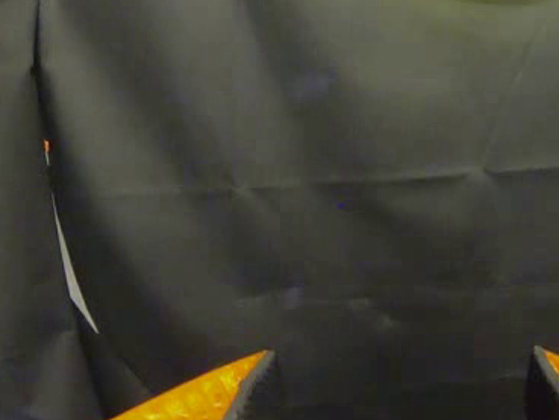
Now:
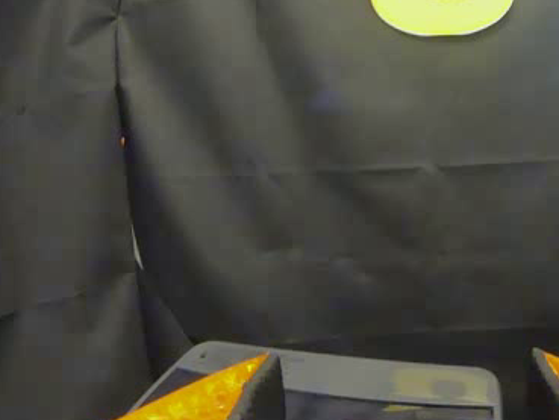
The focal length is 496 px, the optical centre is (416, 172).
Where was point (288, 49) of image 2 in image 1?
[278, 11]
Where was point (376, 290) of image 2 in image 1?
[404, 338]
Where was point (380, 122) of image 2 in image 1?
[410, 112]
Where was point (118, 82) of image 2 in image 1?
[38, 62]
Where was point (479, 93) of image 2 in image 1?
[542, 73]
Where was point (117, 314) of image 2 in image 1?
[59, 391]
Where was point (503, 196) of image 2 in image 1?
out of view
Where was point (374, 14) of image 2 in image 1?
out of view
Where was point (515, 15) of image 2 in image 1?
out of view
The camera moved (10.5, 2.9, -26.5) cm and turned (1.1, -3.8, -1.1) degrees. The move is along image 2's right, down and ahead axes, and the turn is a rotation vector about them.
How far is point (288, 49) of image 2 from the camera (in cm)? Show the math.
In image 1: (278, 11)
Lens distortion: too large to triangulate
Depth ≈ 89.8 cm
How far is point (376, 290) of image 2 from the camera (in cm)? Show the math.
In image 1: (404, 338)
Lens distortion: too large to triangulate
Depth ≈ 97.8 cm
